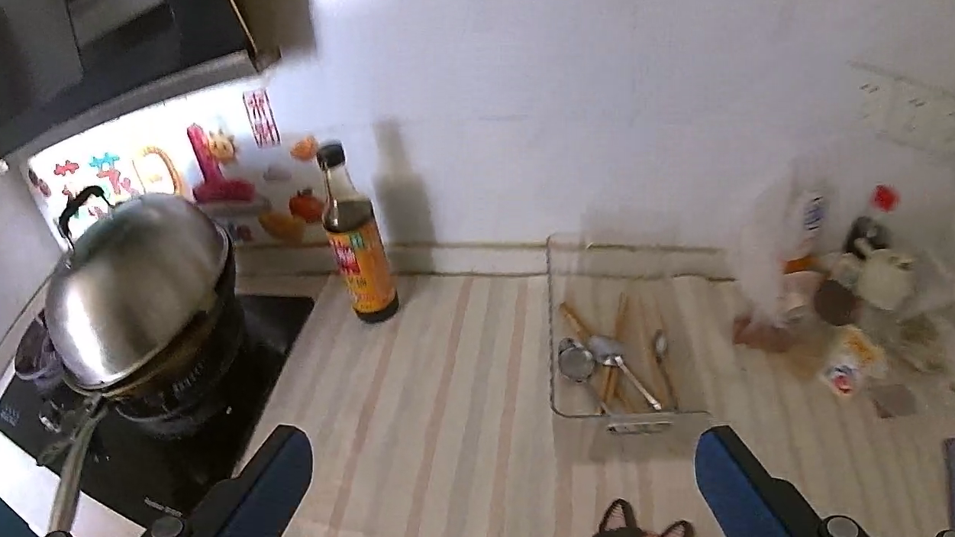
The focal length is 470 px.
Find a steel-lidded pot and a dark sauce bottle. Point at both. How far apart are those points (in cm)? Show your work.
Steel-lidded pot: at (139, 300), depth ≈ 39.0 cm
Dark sauce bottle: at (356, 239), depth ≈ 52.2 cm
Difference across the image ≈ 22.9 cm
Depth difference = 52.2 - 39.0 = 13.2 cm
Total distance = √(difference across the image² + depth difference²) = √(22.9² + 13.2²) = 26.4 cm
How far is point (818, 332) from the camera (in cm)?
44.8
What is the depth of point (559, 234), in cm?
63.0
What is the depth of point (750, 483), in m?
0.09
